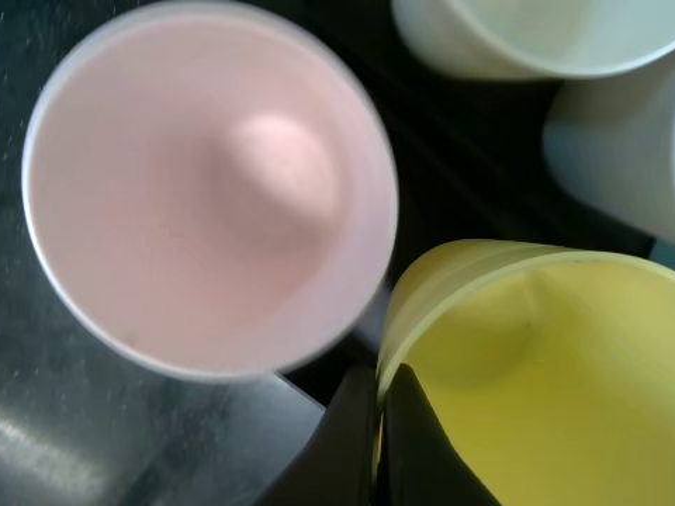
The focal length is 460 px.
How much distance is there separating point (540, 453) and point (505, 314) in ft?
0.169

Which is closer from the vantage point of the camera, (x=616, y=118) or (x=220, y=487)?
(x=616, y=118)

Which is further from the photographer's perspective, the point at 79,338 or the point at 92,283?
the point at 79,338

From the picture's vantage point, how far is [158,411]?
201 millimetres

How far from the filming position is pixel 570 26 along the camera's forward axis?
106 mm

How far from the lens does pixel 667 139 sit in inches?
4.19

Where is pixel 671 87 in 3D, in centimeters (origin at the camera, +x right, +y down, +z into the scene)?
(8.1, -4.0, 10.6)

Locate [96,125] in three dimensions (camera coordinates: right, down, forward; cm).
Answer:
(-5.3, -2.8, 10.1)

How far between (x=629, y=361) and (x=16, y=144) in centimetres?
22.1

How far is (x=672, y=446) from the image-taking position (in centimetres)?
11.0

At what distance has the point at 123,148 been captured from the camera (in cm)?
10.9

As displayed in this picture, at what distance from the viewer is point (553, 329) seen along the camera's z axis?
156 mm

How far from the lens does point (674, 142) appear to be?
104mm

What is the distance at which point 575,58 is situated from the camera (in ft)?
0.328

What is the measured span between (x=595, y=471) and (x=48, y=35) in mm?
228

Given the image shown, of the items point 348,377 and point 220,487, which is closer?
point 348,377

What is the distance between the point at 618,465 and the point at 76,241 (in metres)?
0.145

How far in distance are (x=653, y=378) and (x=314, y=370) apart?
0.421 ft

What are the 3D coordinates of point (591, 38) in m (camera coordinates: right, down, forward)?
(0.060, -0.050, 0.104)

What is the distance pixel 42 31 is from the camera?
168 millimetres

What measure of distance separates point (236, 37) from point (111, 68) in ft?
0.089

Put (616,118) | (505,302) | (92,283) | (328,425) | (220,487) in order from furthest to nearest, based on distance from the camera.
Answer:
1. (220,487)
2. (505,302)
3. (616,118)
4. (92,283)
5. (328,425)

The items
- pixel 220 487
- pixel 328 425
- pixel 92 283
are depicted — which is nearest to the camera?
pixel 328 425
